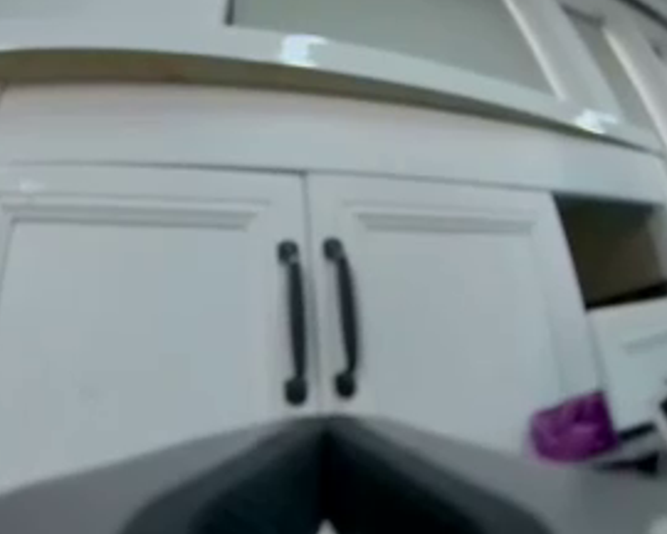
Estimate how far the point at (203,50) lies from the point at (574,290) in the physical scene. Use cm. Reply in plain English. The point at (574,290) and the point at (203,50) are 44.3 centimetres apart.
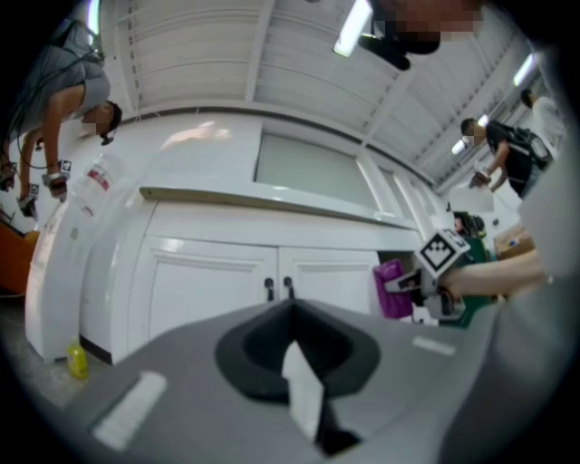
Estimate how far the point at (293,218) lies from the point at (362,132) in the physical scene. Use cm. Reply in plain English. The point at (362,132) and the point at (293,218) are 256.1 centimetres apart.
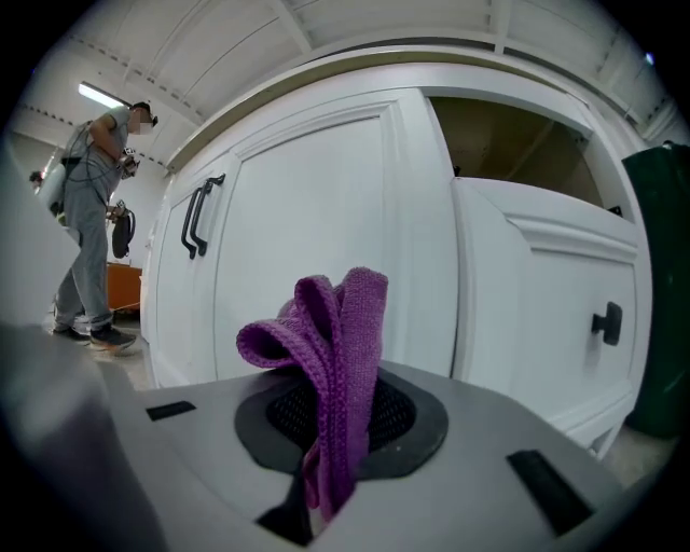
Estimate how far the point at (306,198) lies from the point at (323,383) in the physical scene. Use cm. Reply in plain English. The point at (323,383) and the point at (306,198) are 14.1 centimetres apart.
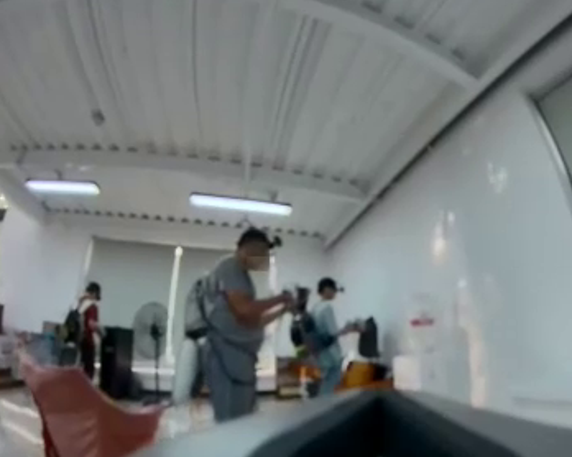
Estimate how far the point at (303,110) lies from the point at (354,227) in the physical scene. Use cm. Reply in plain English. The point at (354,227) and the point at (303,110) are 206.6 centimetres apart.
